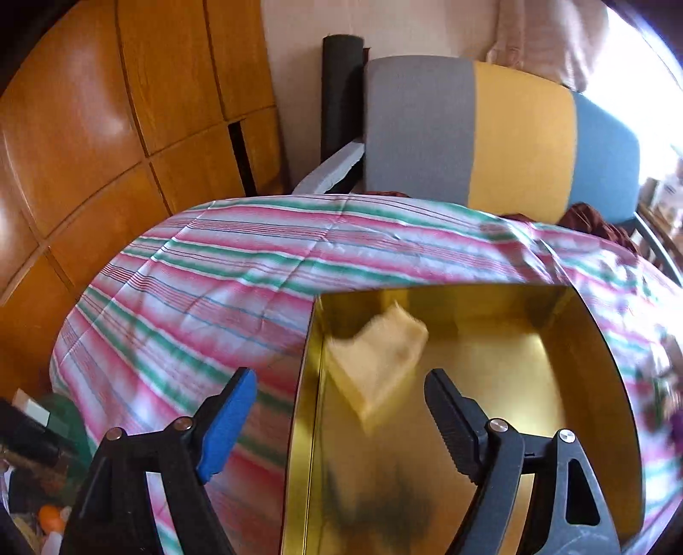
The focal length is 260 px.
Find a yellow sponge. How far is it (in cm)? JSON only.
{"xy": [371, 366], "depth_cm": 18.6}
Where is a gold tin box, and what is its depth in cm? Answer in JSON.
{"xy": [525, 349], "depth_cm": 21.4}
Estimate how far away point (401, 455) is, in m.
0.171
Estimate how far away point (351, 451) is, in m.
0.179
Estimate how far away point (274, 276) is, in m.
0.332
